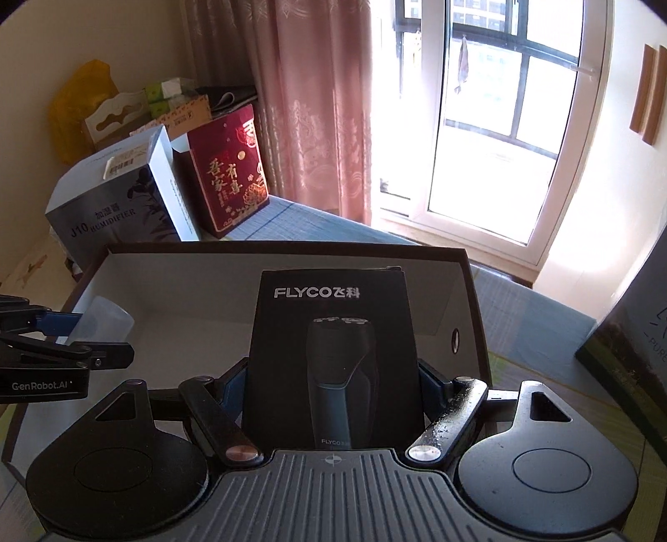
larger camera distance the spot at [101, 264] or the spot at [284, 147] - The spot at [284, 147]
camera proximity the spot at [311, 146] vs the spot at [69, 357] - The spot at [69, 357]
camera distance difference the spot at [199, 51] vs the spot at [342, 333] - 109 cm
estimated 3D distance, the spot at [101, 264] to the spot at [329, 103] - 120 cm
